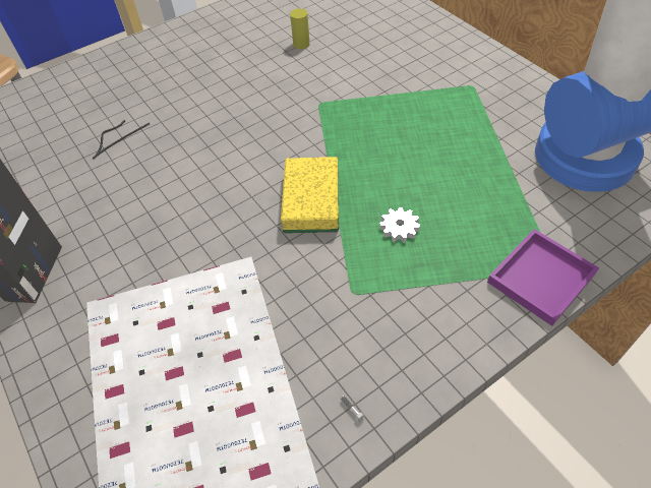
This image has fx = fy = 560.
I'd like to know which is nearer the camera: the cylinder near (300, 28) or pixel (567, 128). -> Pixel (567, 128)
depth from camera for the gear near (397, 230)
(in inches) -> 28.6 inches
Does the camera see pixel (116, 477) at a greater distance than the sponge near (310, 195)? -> No
